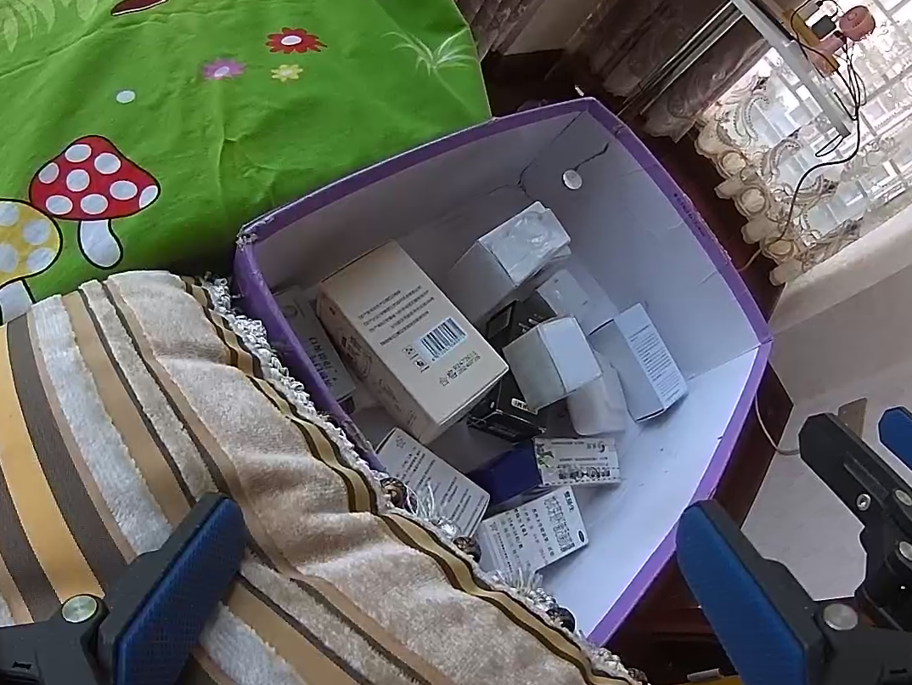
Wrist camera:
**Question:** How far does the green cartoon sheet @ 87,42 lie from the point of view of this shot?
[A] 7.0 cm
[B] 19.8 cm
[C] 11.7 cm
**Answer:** B

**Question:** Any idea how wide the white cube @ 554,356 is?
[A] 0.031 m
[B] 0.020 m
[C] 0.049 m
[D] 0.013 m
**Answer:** C

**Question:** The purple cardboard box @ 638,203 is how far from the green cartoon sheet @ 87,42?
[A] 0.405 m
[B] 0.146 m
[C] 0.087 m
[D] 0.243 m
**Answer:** A

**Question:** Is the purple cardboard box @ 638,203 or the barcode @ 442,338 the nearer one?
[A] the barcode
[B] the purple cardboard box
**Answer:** A

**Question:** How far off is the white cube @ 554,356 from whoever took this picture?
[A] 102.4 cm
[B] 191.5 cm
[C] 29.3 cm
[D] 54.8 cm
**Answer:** C

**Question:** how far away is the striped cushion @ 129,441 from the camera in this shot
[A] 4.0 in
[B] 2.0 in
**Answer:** A

